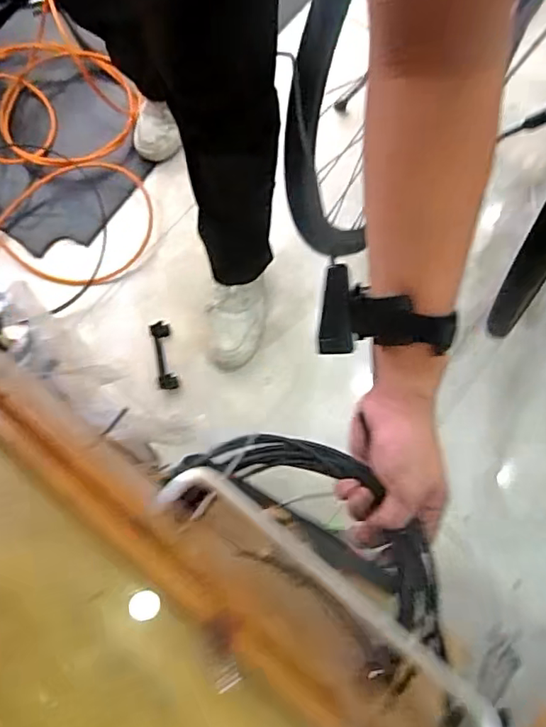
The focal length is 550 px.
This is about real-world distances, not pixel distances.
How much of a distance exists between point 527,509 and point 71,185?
107.1cm

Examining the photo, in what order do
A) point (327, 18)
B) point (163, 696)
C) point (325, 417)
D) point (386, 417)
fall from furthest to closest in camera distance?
point (325, 417) → point (327, 18) → point (386, 417) → point (163, 696)

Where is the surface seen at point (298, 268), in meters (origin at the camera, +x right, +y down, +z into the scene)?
(0.050, -0.184, 1.066)

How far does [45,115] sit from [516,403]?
115.0 cm

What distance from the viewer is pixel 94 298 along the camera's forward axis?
1.06m

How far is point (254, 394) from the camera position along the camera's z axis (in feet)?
3.40

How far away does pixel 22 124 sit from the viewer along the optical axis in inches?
47.00

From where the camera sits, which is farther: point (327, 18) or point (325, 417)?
point (325, 417)

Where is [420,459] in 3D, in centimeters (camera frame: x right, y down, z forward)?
(10.6, 6.9, 39.3)

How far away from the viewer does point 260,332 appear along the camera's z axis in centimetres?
102.7

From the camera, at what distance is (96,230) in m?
1.10

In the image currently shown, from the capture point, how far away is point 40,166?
116.5cm

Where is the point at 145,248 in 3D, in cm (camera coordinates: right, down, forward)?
(-25.3, -22.9, 109.0)

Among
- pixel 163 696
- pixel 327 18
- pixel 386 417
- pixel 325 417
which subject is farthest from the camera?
pixel 325 417

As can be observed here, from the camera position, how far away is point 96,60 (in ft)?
3.91

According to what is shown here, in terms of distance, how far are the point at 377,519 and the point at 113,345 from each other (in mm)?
730

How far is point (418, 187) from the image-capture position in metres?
0.35

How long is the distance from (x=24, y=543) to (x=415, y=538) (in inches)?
12.82

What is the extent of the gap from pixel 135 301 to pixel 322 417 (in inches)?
16.62

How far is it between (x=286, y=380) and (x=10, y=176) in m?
0.77

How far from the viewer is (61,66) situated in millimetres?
1212

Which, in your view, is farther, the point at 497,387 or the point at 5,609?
the point at 497,387

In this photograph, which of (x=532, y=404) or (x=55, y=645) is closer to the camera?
(x=55, y=645)
